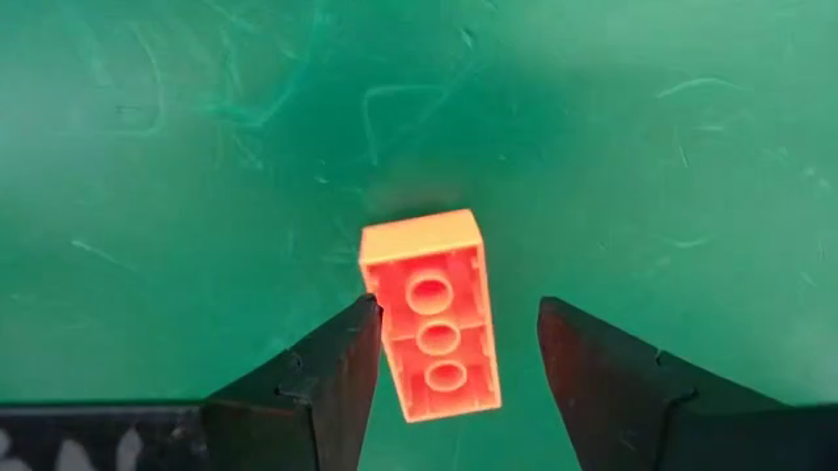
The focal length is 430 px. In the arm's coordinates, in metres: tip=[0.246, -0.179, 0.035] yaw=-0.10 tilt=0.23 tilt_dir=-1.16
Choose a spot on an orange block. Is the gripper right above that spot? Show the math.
Orange block: at (430, 314)
Spot straight below the gripper: (455, 292)
Offset right in the image ≈ -0.007 m
Offset up in the image ≈ -0.006 m
Image right, in the arm's axes = (cos(yaw), sin(yaw)) = (cos(-0.10), sin(-0.10)) = (0.995, -0.100)
Image up, in the arm's axes = (-sin(yaw), cos(yaw)) = (0.100, 0.995)
Move = offset right * image right + offset up * image up = -0.007 * (0.995, -0.100) + (-0.006) * (0.100, 0.995) = (-0.008, -0.005) m
New position = tip + move = (0.246, -0.179) + (-0.008, -0.005) = (0.238, -0.184) m
Distance to move = sqrt((-0.008)^2 + (-0.005)^2) = 0.009 m
Lined up (within 0.02 m)? 0.009 < 0.02, so yes
